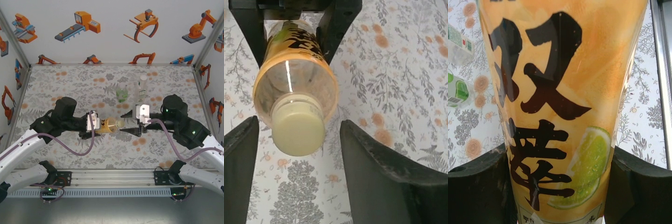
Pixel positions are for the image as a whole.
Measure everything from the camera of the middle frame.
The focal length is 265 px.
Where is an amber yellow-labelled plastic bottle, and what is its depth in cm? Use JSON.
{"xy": [295, 74], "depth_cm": 17.0}
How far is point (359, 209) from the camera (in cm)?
9.8
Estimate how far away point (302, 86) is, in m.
0.17
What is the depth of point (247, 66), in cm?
52.3
